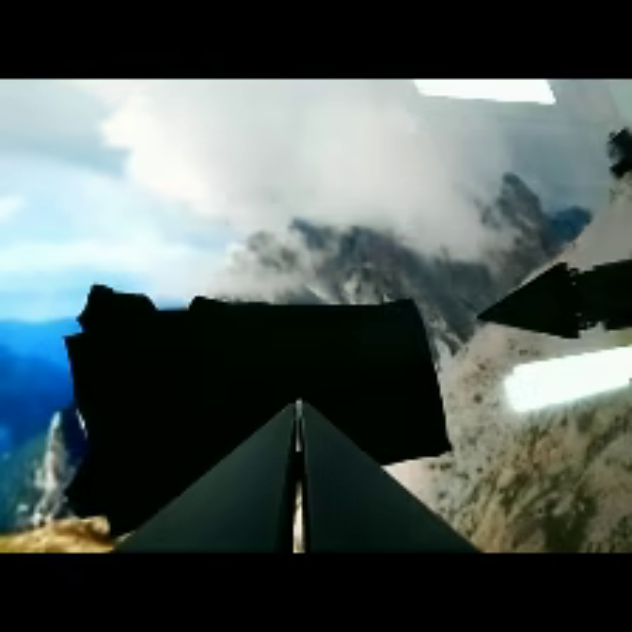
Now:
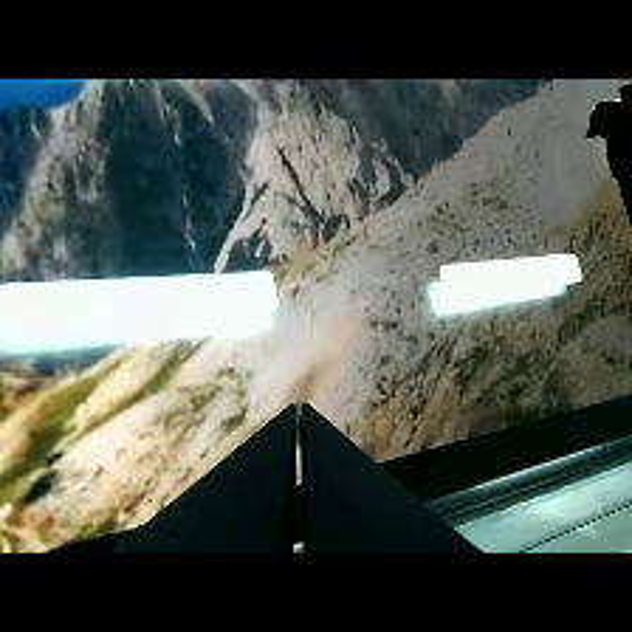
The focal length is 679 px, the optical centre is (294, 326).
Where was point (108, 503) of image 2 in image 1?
out of view
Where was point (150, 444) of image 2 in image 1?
out of view
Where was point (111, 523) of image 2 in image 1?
out of view
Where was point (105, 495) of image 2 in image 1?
out of view
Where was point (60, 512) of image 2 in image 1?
out of view
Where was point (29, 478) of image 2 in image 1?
out of view
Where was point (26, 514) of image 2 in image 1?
out of view
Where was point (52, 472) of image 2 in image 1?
out of view
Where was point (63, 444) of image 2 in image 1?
out of view
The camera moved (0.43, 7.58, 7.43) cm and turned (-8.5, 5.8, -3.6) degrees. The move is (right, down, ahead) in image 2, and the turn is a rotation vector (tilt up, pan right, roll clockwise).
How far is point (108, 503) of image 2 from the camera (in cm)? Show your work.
In image 1: out of view, so can't triangulate
Depth ≈ 42.0 cm
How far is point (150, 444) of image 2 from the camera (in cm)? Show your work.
In image 1: out of view, so can't triangulate
Depth ≈ 44.2 cm
